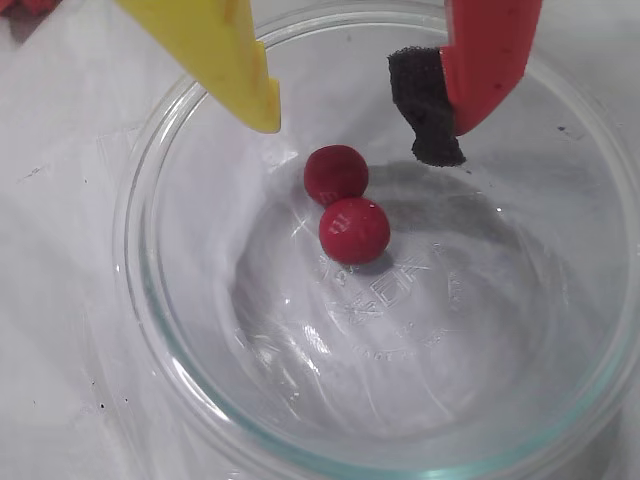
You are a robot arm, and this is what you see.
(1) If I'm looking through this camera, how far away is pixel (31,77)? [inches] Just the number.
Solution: 6.1
